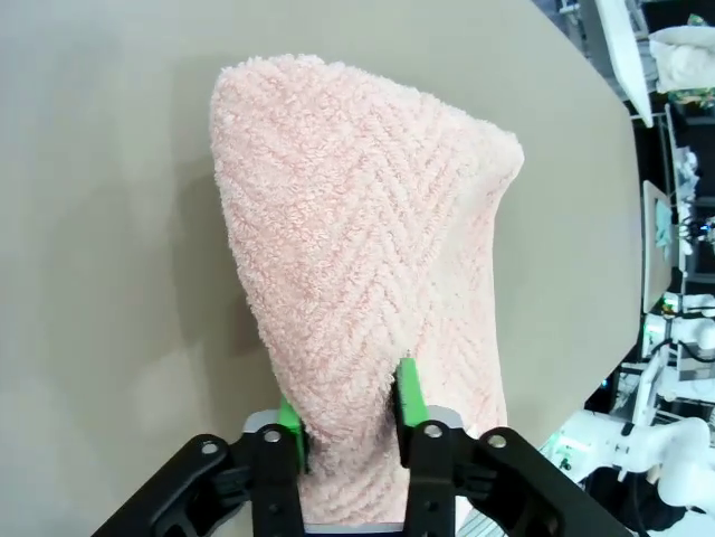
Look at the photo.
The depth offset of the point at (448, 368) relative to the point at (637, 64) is -89.9 centimetres.
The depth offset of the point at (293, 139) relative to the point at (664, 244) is -170.3 centimetres.
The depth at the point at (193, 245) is 18.3 centimetres.
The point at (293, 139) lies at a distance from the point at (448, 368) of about 12.2 centimetres.
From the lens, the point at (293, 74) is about 11.1 centimetres away.
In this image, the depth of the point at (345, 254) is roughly 11.9 centimetres.
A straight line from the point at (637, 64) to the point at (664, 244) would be 118.1 centimetres long.
